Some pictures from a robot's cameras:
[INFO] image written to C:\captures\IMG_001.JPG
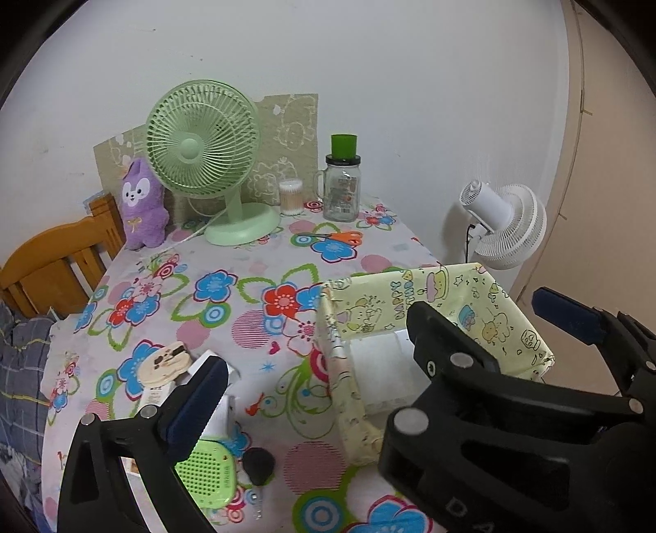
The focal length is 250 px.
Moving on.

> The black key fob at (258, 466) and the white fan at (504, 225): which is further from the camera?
It would be the white fan.
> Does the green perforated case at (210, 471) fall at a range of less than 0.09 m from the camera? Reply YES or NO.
NO
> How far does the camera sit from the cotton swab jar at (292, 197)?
The depth is 0.531 m.
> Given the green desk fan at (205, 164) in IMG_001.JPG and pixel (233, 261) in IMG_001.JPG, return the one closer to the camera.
Pretty sure it's the green desk fan at (205, 164) in IMG_001.JPG.
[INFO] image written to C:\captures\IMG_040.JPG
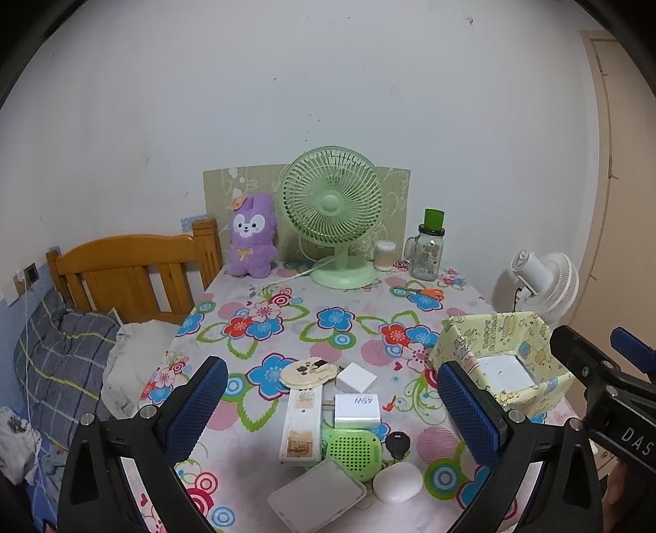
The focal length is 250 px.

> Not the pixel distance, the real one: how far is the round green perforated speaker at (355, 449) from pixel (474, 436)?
0.226 m or so.
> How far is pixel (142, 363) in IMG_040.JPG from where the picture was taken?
About 0.412 m.
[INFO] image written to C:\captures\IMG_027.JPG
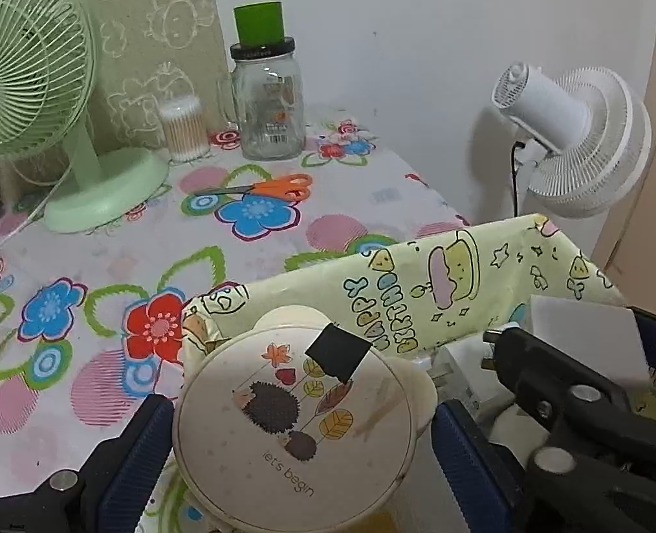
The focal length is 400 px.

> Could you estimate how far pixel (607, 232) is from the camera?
Somewhere near 1.026 m.
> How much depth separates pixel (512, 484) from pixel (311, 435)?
Looks like 0.038 m.
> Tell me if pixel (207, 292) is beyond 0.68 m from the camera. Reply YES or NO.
NO
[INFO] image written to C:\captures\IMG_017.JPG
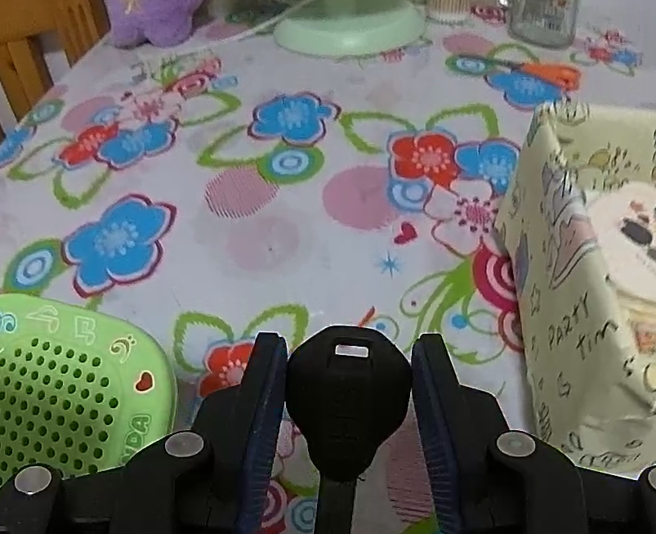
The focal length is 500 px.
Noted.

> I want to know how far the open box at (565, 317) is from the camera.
The depth is 0.171 m.
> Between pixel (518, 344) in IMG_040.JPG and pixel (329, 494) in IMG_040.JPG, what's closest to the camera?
Closer: pixel (329, 494) in IMG_040.JPG
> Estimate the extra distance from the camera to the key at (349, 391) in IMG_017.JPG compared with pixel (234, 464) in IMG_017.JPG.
0.039 m farther.
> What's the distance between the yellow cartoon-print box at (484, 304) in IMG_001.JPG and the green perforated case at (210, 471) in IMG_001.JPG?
roughly 0.342 m
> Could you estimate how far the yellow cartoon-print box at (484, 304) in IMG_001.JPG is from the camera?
The yellow cartoon-print box at (484, 304) in IMG_001.JPG sits about 0.255 m away.
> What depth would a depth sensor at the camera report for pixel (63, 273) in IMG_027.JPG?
I'd estimate 0.328 m.
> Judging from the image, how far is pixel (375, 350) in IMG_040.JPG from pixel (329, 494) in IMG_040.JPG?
Approximately 0.262 m.
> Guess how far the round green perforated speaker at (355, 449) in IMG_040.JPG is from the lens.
Maybe 0.247 m.
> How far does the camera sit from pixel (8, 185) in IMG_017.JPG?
Depth: 0.381 m.
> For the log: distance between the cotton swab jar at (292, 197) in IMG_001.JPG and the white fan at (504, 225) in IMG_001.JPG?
I'd say 0.589 m.
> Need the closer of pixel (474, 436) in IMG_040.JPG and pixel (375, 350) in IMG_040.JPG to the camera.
Pixel (474, 436) in IMG_040.JPG is nearer the lens.
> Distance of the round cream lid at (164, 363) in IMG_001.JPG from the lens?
The round cream lid at (164, 363) in IMG_001.JPG sits about 0.239 m away.
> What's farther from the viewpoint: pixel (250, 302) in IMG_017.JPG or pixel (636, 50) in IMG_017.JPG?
The more distant is pixel (636, 50) in IMG_017.JPG.
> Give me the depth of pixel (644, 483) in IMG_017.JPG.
Depth: 0.066 m.
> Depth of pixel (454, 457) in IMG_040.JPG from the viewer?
It's about 0.230 m away.
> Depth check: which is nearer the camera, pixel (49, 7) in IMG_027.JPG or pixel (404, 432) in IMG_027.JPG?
Should be pixel (404, 432) in IMG_027.JPG.
